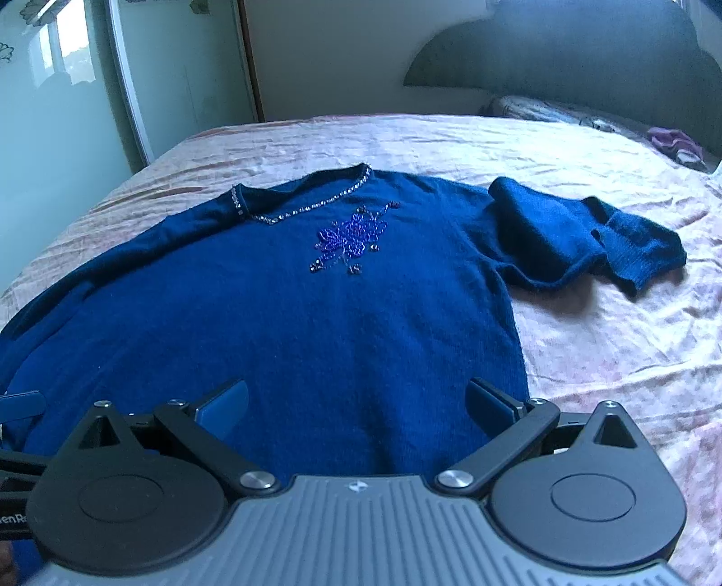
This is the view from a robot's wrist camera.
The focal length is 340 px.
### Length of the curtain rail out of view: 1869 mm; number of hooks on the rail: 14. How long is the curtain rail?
1869 mm

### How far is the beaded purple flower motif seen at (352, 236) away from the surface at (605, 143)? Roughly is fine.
approx. 0.66 metres

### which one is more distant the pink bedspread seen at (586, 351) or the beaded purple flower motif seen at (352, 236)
the beaded purple flower motif

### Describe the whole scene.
A blue top is laid out on a bed covered with a pale, pinkish patterned sheet, with one sleeve stretched out and the other bunched up. A dark gripper with two jaws reaches in from the bottom of the view. Behind the bed are a dark, curved headboard and pale glossy panels on the left.

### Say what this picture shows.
A blue long-sleeved top with beaded decoration lies spread out on a bed, with a dark gripper in front of it.

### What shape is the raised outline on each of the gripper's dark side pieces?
Oval

